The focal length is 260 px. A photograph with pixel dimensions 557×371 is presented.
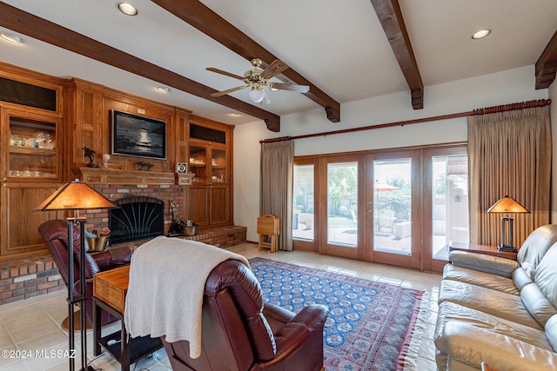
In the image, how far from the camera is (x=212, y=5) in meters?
2.27

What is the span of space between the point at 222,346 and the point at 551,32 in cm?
416

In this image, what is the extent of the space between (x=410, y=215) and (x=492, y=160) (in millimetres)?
1334

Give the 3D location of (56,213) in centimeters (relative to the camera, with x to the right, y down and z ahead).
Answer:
(-322, 40, 374)

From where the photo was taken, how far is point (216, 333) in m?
1.06

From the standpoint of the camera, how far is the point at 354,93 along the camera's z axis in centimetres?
438

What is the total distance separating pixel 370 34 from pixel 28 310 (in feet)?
15.6

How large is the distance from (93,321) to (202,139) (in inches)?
168

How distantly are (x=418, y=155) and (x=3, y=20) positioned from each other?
5107 millimetres

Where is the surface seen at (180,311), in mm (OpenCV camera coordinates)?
(-409, 528, 1079)

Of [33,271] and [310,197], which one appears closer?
[33,271]

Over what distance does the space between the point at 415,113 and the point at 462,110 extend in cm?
62

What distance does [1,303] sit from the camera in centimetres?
299

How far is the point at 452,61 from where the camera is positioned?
10.9ft

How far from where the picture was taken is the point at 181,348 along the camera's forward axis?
1.34 m

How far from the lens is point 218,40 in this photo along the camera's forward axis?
252 centimetres

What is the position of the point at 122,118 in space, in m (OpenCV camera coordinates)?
(-2.57, -1.10, 4.25)

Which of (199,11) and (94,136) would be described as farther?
(94,136)

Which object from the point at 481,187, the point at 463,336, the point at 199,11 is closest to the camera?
the point at 463,336

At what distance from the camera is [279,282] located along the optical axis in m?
3.56

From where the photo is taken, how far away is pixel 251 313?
3.48ft

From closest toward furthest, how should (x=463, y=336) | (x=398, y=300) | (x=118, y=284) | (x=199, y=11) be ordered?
(x=463, y=336)
(x=118, y=284)
(x=199, y=11)
(x=398, y=300)

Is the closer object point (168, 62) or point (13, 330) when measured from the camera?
point (13, 330)
